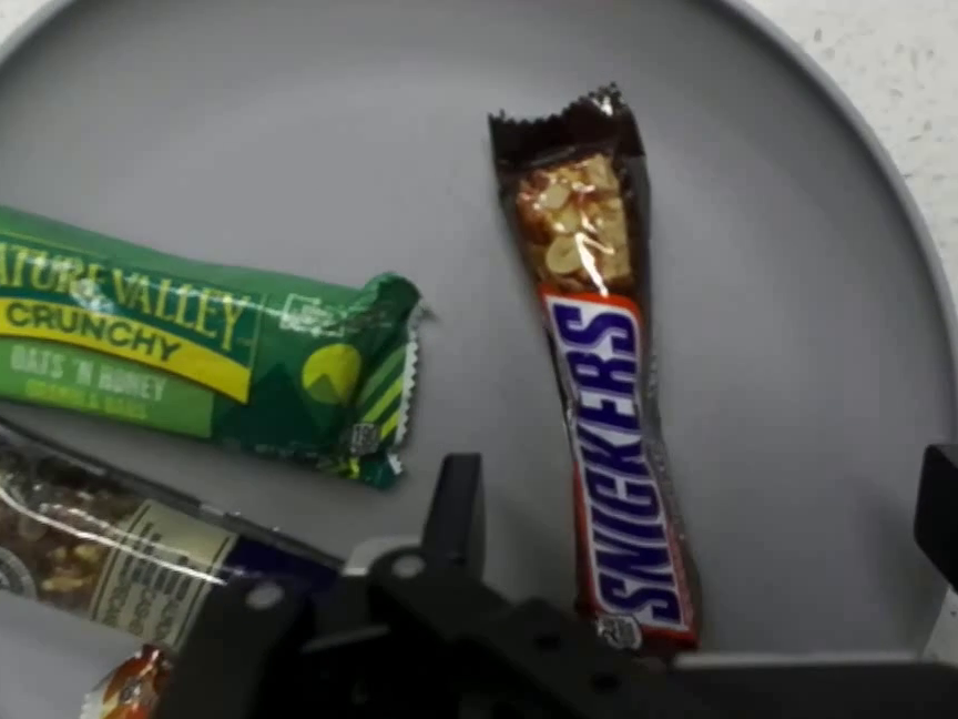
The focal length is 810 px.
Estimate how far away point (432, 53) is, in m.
0.183
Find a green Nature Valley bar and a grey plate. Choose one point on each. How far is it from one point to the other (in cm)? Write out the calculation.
Green Nature Valley bar: at (110, 333), depth ≈ 17.1 cm
Grey plate: at (787, 255), depth ≈ 19.3 cm
Gap in the image plane ≈ 15.1 cm
Depth gap = 19.3 − 17.1 = 2.2 cm
Total distance = √(gap in the image plane² + depth gap²) = √(15.1² + 2.2²) = 15.3 cm
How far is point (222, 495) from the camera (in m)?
0.210
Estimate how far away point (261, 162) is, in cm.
19.0
